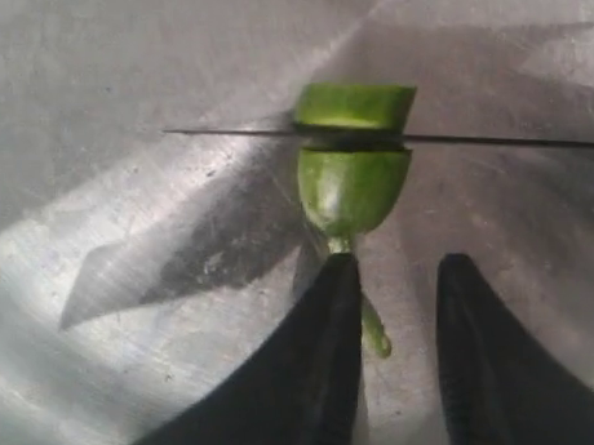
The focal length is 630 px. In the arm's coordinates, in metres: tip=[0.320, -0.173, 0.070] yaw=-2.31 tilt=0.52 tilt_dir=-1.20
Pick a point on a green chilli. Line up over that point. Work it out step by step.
Green chilli: at (353, 188)
Where the gripper would land: (358, 273)
Gap right in the picture ≈ -0.008 m
Gap up in the picture ≈ 0.021 m
Picture right, in the arm's axes = (cos(yaw), sin(yaw)) = (cos(-2.31), sin(-2.31)) = (-0.674, -0.739)
Picture up, in the arm's axes = (-sin(yaw), cos(yaw)) = (0.739, -0.674)
Move = gap right · picture right + gap up · picture up = -0.008 · (-0.674, -0.739) + 0.021 · (0.739, -0.674) = (0.021, -0.008) m
Goal = tip + move = (0.320, -0.173) + (0.021, -0.008) = (0.341, -0.181) m
Length of the move = √(0.021² + (-0.008)²) = 0.022 m
Lined up before moving (within 0.02 m)? 0.022 ≥ 0.02, so no
